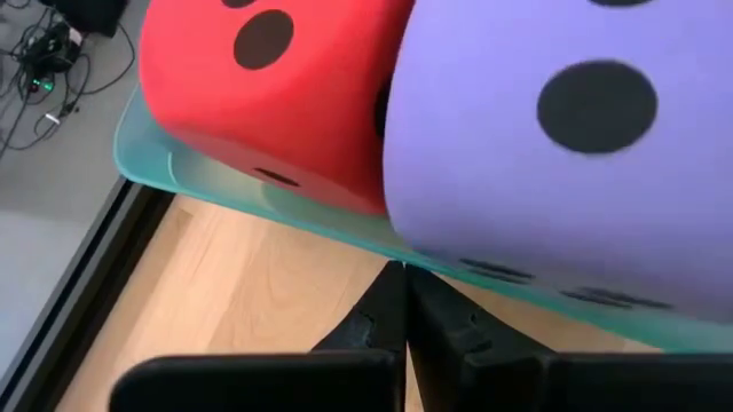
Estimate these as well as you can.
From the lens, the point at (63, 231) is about 147.2 cm away.
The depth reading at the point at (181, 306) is 18.0 cm.
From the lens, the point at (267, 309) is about 16.3 cm away.
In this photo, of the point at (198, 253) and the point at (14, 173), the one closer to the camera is the point at (198, 253).
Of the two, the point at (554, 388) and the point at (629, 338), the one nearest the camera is the point at (554, 388).
